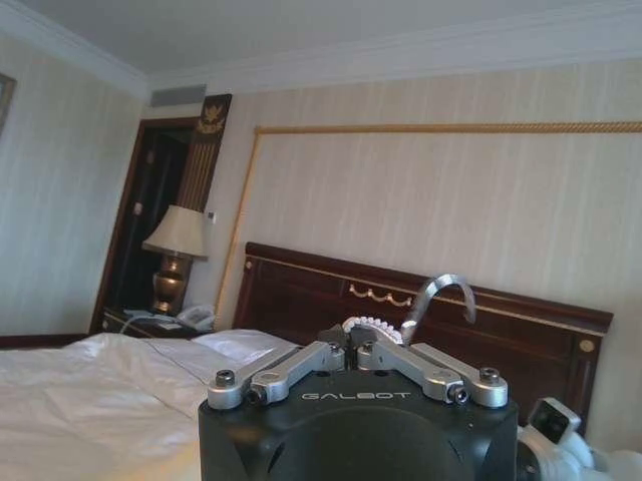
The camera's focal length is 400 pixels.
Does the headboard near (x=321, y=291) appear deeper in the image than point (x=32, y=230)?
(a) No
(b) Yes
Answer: (a) No
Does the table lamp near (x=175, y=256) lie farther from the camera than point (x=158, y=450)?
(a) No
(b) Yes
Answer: (b) Yes
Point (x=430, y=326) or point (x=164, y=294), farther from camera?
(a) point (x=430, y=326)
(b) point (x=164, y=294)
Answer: (b) point (x=164, y=294)
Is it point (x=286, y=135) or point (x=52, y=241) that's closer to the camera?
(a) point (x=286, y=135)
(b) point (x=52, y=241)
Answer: (a) point (x=286, y=135)
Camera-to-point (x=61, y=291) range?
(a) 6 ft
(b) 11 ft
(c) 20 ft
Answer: (b) 11 ft
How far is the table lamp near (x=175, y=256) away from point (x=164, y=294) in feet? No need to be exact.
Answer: 1 ft
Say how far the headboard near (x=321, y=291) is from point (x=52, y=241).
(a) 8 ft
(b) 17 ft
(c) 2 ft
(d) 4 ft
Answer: (a) 8 ft
